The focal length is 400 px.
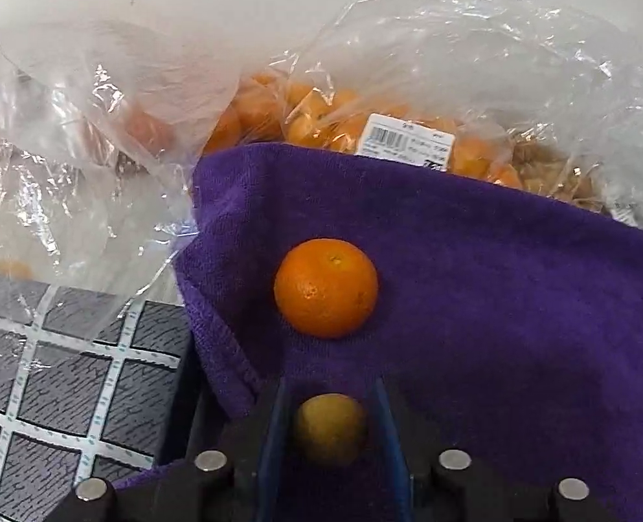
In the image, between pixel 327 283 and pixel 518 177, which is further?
pixel 518 177

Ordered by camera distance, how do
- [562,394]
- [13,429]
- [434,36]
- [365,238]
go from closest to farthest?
1. [13,429]
2. [562,394]
3. [365,238]
4. [434,36]

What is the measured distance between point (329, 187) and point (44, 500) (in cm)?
18.2

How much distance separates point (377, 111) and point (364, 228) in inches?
4.05

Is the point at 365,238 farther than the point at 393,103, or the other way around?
the point at 393,103

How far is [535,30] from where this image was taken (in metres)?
0.214

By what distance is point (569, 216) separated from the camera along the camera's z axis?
20.3 cm

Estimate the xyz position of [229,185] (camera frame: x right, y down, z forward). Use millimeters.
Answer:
(-40, -33, 168)

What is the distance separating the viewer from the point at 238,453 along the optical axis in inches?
3.06

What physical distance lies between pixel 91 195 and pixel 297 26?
0.226 m

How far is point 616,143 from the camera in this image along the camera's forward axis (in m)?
0.253

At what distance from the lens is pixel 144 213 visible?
16.8 centimetres

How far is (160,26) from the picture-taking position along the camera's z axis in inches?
11.42

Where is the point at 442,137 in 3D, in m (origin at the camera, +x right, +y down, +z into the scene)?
(0.076, -0.079, 0.237)

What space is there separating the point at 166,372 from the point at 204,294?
1.52 inches

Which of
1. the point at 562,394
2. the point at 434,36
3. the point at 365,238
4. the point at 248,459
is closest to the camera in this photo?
the point at 248,459

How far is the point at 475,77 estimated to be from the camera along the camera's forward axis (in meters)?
0.262

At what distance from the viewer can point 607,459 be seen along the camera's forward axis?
12.3cm

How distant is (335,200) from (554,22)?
21.8cm

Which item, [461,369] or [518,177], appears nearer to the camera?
[461,369]

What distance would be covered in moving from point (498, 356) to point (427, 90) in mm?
194

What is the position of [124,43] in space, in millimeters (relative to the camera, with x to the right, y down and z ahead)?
(-123, -137, 199)

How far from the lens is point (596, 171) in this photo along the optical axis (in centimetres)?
24.2
